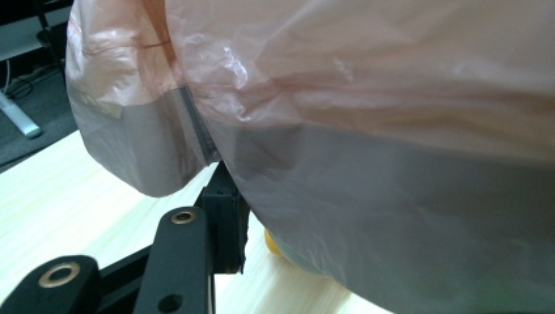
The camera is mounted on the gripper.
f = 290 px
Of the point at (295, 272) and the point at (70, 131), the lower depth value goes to the point at (295, 272).
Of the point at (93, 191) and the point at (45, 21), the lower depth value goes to the point at (93, 191).
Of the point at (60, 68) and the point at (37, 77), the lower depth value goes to the point at (60, 68).
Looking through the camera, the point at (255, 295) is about 0.279 m away.
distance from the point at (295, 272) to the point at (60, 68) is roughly 1.582 m
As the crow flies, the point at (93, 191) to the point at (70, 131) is 1.374 m.
